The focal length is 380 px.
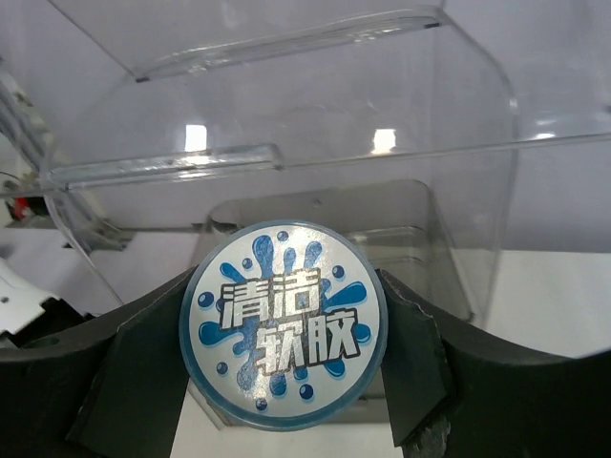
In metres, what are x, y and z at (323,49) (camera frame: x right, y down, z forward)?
(0.020, -0.211, 0.422)

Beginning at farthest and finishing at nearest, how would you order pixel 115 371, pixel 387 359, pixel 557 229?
pixel 557 229 > pixel 387 359 > pixel 115 371

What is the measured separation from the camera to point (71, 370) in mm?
60

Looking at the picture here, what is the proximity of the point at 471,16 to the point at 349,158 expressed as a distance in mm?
210

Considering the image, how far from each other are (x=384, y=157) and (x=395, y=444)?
428 millimetres

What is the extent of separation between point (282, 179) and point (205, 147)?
122mm

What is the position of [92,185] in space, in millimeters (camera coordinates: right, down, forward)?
(-151, -35, 263)

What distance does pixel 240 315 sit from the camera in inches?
4.31

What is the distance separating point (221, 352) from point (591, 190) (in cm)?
52.2

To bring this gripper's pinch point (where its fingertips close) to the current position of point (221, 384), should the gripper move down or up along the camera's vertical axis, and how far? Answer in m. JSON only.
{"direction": "down", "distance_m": 0.024}

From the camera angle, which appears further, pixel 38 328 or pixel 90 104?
pixel 90 104

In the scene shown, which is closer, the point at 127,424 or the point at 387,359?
the point at 127,424

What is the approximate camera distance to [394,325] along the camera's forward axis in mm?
109

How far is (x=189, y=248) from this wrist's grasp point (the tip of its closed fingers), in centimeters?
53.9

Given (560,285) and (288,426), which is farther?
(560,285)

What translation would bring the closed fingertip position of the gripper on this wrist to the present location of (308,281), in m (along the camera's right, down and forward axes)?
(0.007, -0.002, -0.036)

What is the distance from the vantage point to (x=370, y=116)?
0.46m

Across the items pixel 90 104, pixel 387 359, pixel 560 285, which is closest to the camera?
pixel 387 359

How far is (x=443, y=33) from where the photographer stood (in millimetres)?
384

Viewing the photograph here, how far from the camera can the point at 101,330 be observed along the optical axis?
0.271 feet

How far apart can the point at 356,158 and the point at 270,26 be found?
0.633 feet

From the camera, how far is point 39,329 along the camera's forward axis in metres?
0.36

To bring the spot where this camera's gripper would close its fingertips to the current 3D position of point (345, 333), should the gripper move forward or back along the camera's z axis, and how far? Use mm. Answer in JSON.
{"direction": "back", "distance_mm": 44}

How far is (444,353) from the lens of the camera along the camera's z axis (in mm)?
72

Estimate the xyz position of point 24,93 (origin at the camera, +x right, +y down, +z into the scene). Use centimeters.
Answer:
(-43.2, -21.6, 56.7)

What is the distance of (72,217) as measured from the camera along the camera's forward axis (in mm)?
694

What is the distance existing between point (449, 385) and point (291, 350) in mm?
47
